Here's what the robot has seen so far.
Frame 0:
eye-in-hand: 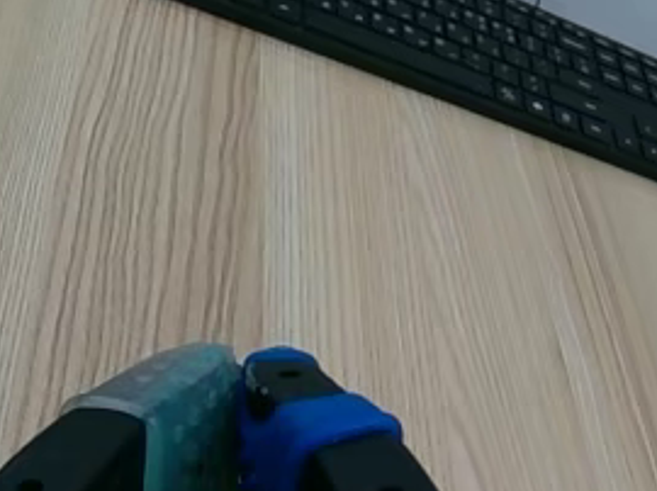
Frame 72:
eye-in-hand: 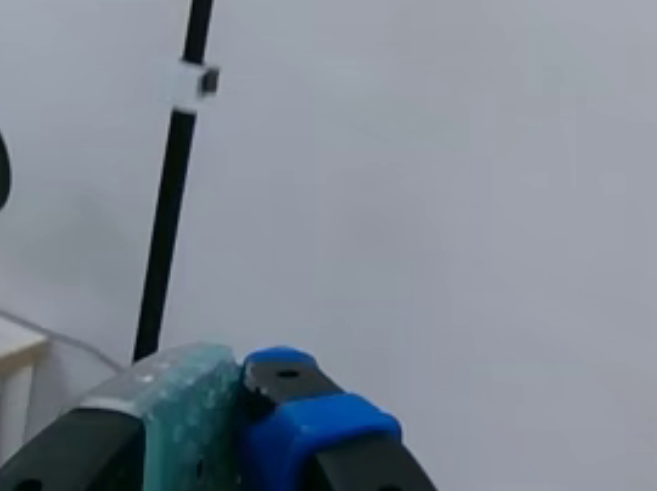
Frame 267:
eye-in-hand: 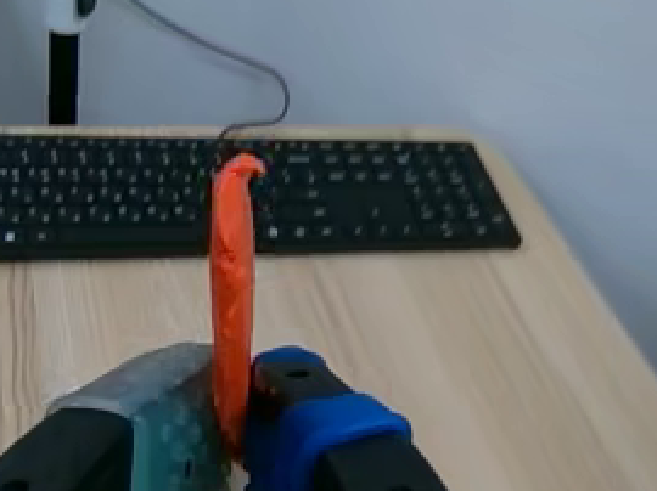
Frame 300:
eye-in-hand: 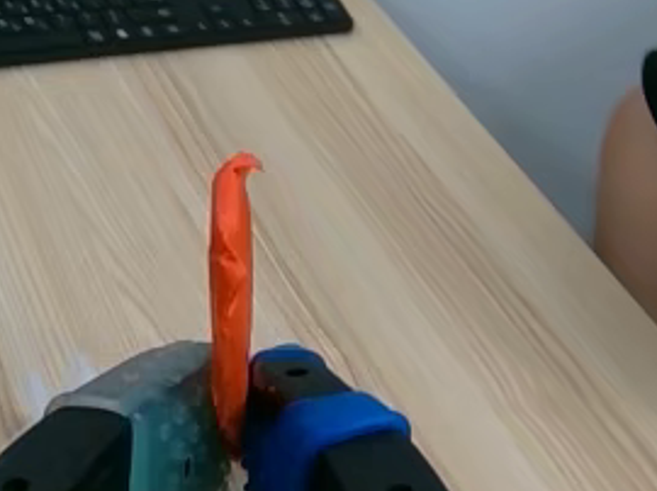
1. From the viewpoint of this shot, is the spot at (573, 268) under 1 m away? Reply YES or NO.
YES
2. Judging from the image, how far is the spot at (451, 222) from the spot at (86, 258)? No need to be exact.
Roughly 0.24 m.
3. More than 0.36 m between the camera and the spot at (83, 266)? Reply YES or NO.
YES
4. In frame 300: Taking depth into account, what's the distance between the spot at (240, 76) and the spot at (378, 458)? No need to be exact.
Around 0.64 m.
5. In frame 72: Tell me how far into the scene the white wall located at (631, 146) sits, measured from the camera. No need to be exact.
Somewhere near 0.76 m.
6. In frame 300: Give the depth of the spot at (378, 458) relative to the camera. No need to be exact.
The camera is 0.10 m from the spot at (378, 458).
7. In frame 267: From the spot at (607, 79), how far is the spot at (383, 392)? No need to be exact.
Approximately 0.34 m.
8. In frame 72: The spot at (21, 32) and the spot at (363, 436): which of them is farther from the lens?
The spot at (21, 32) is further.
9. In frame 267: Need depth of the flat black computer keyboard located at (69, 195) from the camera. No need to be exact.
It's about 0.63 m away.
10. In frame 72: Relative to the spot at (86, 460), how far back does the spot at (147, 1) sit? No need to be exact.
That's about 0.81 m.
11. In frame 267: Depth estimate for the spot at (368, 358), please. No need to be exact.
Roughly 0.59 m from the viewpoint.
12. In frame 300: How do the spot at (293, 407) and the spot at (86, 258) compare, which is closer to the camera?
The spot at (293, 407) is nearer the lens.
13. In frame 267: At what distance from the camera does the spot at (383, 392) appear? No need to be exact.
Looks like 0.57 m.
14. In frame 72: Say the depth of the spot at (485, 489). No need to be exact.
Around 0.84 m.
